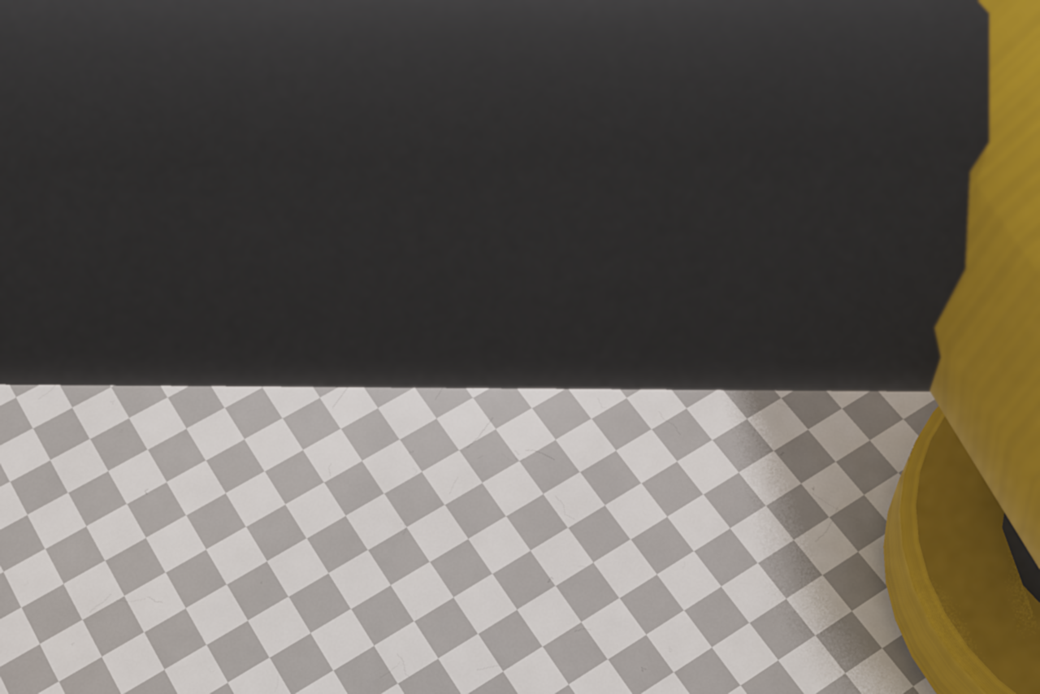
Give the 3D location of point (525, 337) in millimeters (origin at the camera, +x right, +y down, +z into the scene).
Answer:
(1, -1, 240)

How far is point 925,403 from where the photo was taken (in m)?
0.51

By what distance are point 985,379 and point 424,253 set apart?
0.09 meters

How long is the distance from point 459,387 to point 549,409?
25.1cm

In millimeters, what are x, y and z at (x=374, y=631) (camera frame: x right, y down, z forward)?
(-45, 89, 472)

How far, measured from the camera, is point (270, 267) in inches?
9.30

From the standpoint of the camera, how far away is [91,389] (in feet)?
1.71

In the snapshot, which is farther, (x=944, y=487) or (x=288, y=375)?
(x=944, y=487)

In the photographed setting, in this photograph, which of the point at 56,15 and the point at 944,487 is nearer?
the point at 56,15

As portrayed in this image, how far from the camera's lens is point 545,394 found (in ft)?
1.69

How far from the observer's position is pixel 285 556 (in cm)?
48.6

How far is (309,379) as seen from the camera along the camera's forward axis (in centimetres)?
26.3

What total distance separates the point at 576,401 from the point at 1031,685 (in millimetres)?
171

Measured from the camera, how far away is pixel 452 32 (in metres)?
0.23

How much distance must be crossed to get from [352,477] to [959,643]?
198mm

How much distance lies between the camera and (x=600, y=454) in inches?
19.79

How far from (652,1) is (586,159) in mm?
26

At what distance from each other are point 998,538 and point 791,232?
258mm

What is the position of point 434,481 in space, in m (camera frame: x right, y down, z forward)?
(-0.028, 0.044, 0.499)

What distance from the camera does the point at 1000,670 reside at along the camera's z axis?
1.395 feet

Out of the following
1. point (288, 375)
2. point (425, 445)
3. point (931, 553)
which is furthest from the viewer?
point (425, 445)

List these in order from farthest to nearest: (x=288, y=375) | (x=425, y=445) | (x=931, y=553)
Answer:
(x=425, y=445) > (x=931, y=553) > (x=288, y=375)

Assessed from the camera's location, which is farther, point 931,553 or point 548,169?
point 931,553
